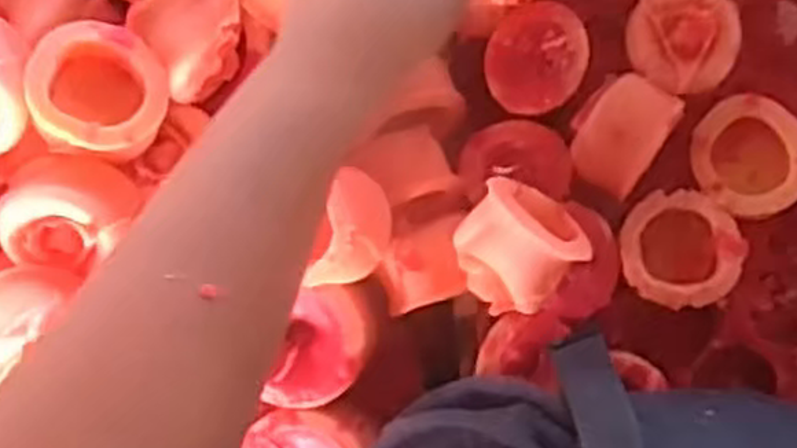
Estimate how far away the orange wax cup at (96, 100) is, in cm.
44.0
